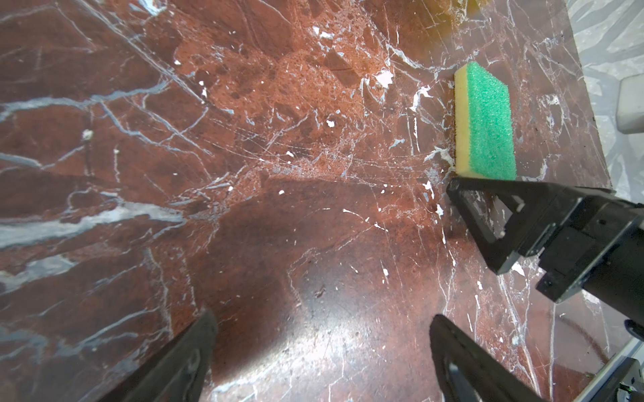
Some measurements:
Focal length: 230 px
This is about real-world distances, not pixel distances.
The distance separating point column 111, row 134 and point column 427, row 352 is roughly 25 cm.
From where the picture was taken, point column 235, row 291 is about 13 cm away.
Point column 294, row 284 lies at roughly 14 cm from the camera.
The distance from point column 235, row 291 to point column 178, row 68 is 12 cm.
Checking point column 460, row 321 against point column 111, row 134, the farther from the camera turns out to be point column 460, row 321.
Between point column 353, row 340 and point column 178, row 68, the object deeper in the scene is point column 353, row 340.
